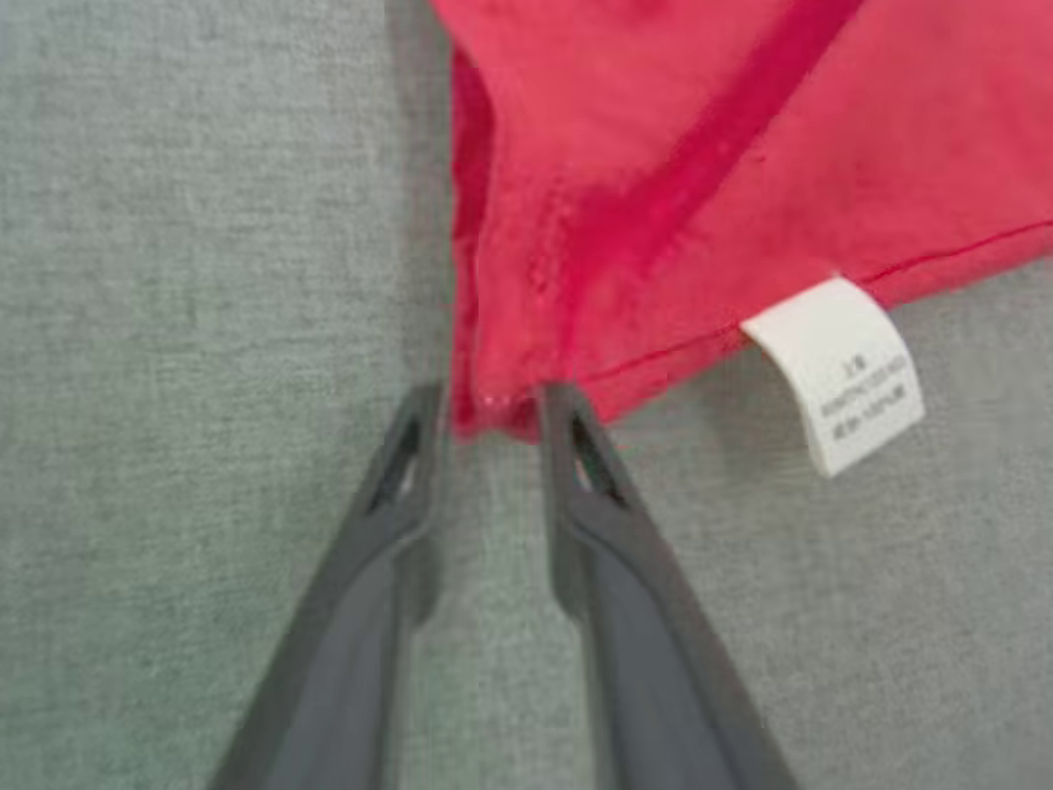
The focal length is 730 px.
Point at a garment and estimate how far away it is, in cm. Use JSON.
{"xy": [881, 40], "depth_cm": 14.8}
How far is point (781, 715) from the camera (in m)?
0.122
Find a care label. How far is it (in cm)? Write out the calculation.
Location: (822, 332)
Edges: (801, 294), (881, 445)
Apparent size = sqrt((881 - 801)^2 + (445 - 294)^2) = 171 px
Real size ≈ 2.8 cm
Depth = focal length * real size / apparent size = 730 * 2.8 / 171 = 12.0 cm
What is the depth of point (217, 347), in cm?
10.3
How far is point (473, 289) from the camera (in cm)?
11.3
